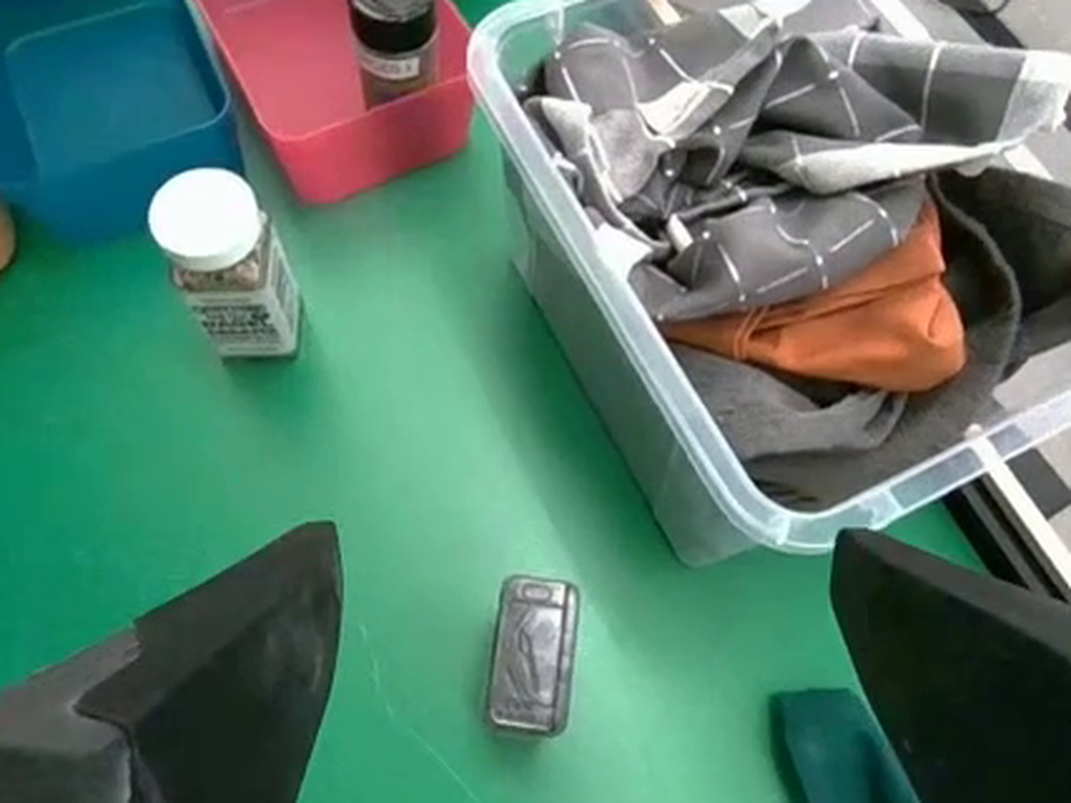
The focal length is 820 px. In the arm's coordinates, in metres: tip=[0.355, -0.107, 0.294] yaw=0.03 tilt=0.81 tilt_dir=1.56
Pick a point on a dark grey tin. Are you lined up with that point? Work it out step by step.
Dark grey tin: at (532, 653)
Going straight down, the gripper lands at: (522, 717)
Offset right in the image ≈ 0.005 m
Offset up in the image ≈ 0.023 m
Image right, in the arm's axes = (cos(yaw), sin(yaw)) = (cos(0.03), sin(0.03)) = (1.000, 0.030)
Image up, in the arm's axes = (-sin(yaw), cos(yaw)) = (-0.030, 1.000)
Move = offset right · image right + offset up · image up = 0.005 · (1.000, 0.030) + 0.023 · (-0.030, 1.000) = (0.004, 0.023) m
Target = tip + move = (0.355, -0.107) + (0.004, 0.023) = (0.359, -0.084) m
Length of the move = √(0.004² + 0.023²) = 0.023 m
Lined up (within 0.02 m)? 0.023 ≥ 0.02, so no
